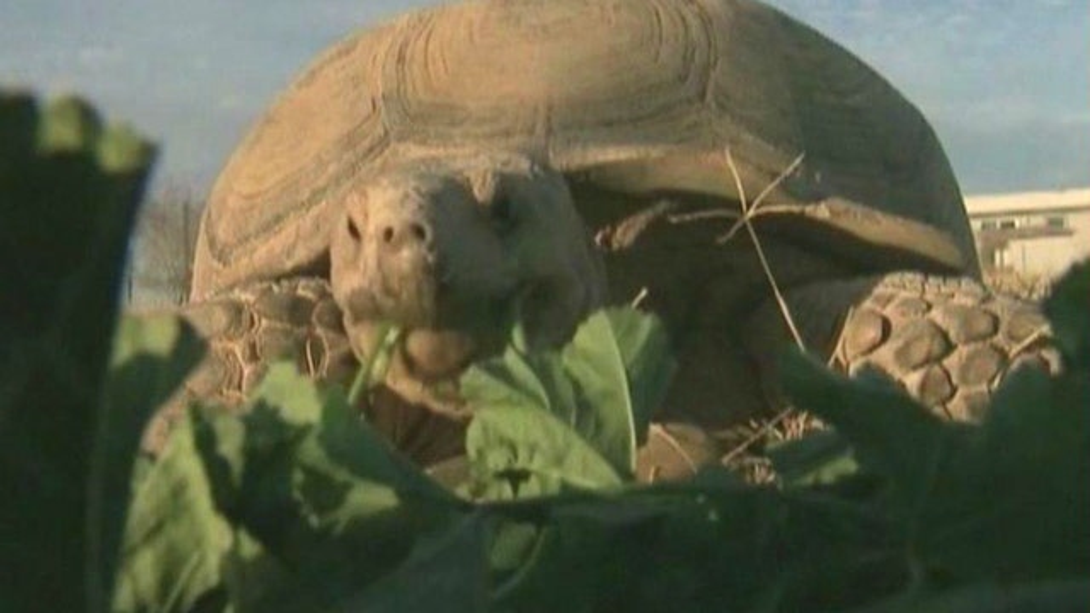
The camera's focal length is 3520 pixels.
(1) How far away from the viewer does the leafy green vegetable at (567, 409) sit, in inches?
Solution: 44.6in
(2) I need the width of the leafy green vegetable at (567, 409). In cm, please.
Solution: 7.5cm
